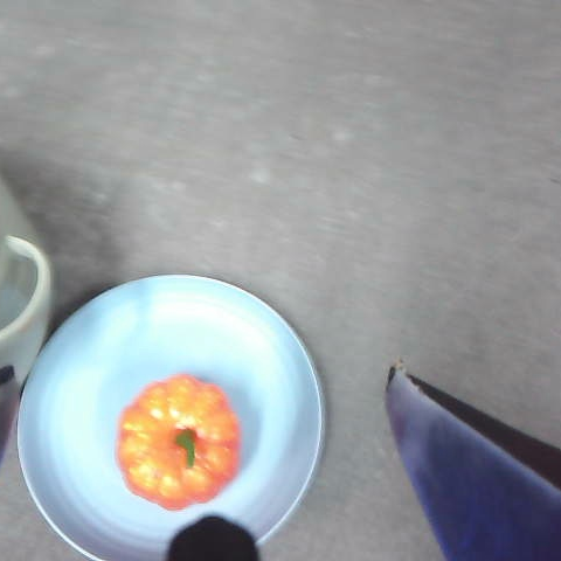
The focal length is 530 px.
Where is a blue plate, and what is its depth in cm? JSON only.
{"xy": [154, 327], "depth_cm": 40.2}
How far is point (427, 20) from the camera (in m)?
0.566
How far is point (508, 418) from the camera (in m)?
0.361
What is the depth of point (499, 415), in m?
0.363
